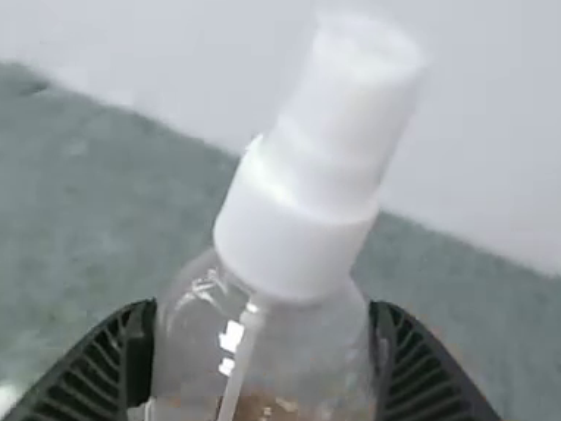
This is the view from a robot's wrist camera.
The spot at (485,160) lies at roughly 0.42 m from the camera.
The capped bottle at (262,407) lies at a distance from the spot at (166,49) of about 0.40 m.
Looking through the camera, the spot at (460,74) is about 0.40 m away.
